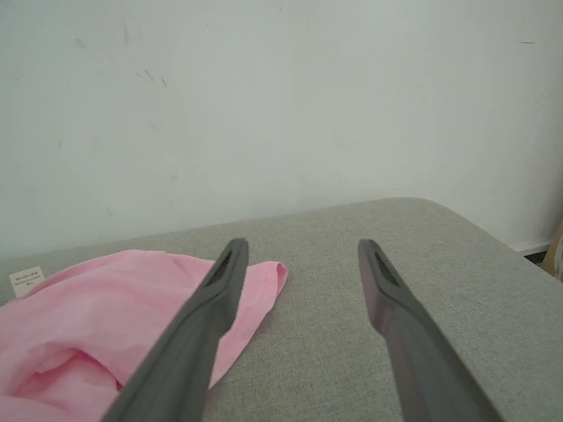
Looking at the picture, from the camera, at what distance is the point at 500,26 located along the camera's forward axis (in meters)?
0.44

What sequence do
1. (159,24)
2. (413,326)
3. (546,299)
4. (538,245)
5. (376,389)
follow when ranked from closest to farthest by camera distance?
(413,326) < (376,389) < (546,299) < (159,24) < (538,245)

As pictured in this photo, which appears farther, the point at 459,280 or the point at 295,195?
the point at 295,195

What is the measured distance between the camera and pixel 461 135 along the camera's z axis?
1.703 feet

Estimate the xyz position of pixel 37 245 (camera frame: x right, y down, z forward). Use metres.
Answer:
(-0.423, 0.061, 0.520)

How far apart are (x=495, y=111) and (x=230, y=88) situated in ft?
1.58

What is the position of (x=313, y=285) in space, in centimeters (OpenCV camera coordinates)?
(3.3, 7.6, 29.5)

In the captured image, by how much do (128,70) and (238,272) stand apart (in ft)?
1.42

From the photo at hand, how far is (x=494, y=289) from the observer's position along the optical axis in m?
0.26

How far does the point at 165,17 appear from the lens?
38.9 centimetres

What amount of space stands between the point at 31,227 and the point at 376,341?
57.1 centimetres

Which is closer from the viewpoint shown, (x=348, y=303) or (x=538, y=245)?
(x=348, y=303)

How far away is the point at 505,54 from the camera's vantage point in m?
0.46

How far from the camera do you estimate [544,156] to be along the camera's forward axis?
55.4cm

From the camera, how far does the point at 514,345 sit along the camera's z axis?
21.1 cm

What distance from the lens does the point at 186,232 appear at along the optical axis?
1.368 ft

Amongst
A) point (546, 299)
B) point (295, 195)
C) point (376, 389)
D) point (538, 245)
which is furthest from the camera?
point (538, 245)

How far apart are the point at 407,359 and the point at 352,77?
47.3 cm

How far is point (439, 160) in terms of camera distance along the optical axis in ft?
1.77

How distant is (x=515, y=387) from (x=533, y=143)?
560 millimetres

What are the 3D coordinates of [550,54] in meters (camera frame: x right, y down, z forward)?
(0.485, -0.284, 0.464)

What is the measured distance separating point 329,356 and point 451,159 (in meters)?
0.48
